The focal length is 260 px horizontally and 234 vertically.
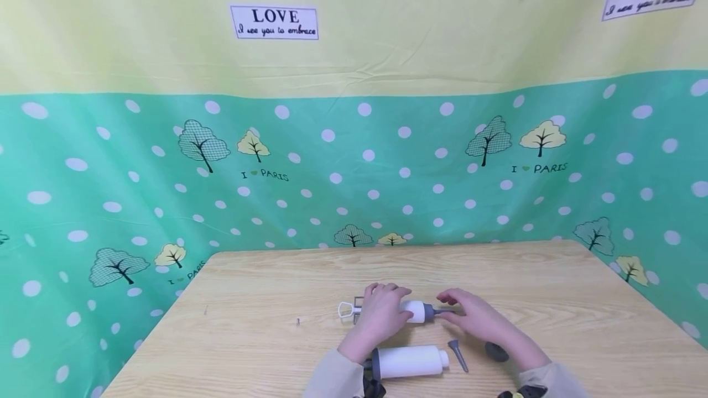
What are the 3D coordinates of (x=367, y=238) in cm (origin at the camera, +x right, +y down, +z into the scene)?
(2.5, 11.7, 68.8)

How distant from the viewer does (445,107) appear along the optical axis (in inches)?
19.28

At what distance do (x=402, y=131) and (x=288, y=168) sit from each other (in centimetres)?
25.9

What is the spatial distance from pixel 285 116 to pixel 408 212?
0.360 meters

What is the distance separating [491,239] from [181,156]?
2.582 feet

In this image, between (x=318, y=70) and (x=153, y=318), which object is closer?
(x=318, y=70)

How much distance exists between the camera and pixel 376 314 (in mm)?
399

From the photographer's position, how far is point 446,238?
680mm

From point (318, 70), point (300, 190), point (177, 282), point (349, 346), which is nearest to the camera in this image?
point (349, 346)

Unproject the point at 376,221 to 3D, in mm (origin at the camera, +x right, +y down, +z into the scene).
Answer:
(45, 62, 640)

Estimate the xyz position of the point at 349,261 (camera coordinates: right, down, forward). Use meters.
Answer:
(-0.023, 0.178, 0.660)

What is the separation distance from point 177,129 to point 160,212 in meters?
0.229

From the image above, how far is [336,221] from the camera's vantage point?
64.9 centimetres

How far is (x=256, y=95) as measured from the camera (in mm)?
466

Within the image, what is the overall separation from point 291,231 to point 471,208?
464 mm

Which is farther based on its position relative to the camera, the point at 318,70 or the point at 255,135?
the point at 255,135

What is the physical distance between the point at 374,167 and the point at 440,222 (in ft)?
0.790

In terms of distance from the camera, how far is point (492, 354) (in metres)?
0.435

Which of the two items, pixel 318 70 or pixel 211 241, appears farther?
pixel 211 241

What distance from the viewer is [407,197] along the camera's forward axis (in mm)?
608

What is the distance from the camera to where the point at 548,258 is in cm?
62.5

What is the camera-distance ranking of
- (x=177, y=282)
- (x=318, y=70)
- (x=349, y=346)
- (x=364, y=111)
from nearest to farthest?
(x=349, y=346)
(x=318, y=70)
(x=364, y=111)
(x=177, y=282)

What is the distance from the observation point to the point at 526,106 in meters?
0.522
